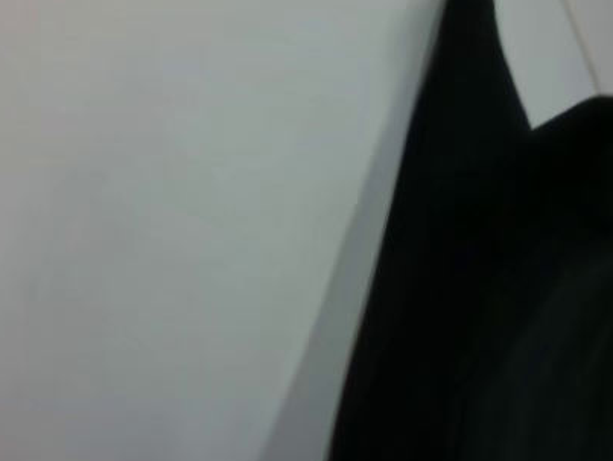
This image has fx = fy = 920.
### the point at <317, 34> vs the point at <125, 274>, which is further away
The point at <317, 34>.

### How far away from the viewer does the point at <476, 189> sit?
11.0 in.

### Distance from camera to the point at <339, 350> minus distance to the point at <60, 28>: what is it?
2.5 in.

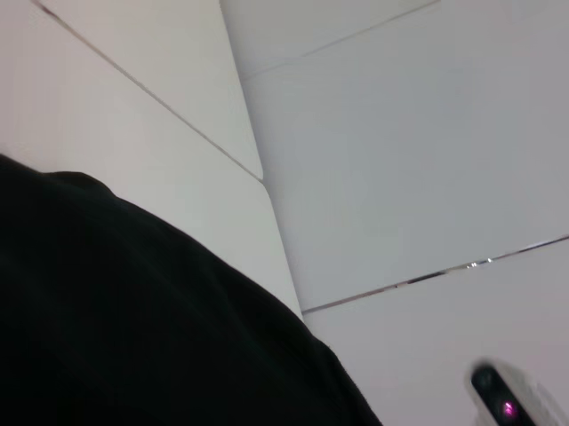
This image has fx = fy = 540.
### the point at <460, 85> vs the point at <57, 147>, which is further away
The point at <460, 85>.

### How far away from the viewer does the point at <427, 406> sit?
25.5 in.

### Distance from camera to the point at <464, 180> minus distance to the point at <99, 138>: what is it?
12.1 in.

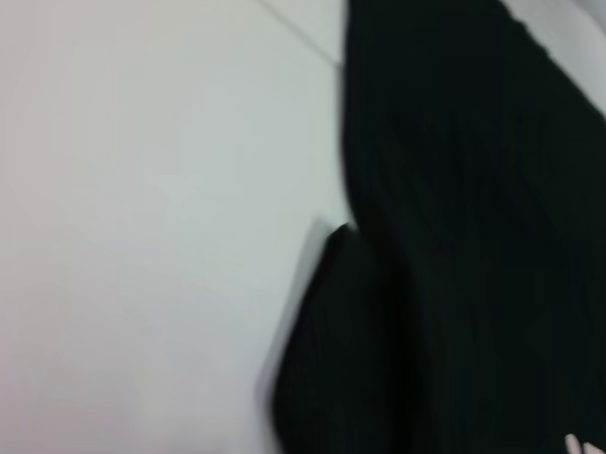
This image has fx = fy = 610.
### the point at <313, 51> vs the point at <73, 8>, which is further away
The point at <313, 51>.

### How far away from the viewer does the point at <460, 281> sit?
12.8 in.

### Distance from camera to the point at <491, 323> minus distance to the point at <238, 301>: what is it?
4.3 in.

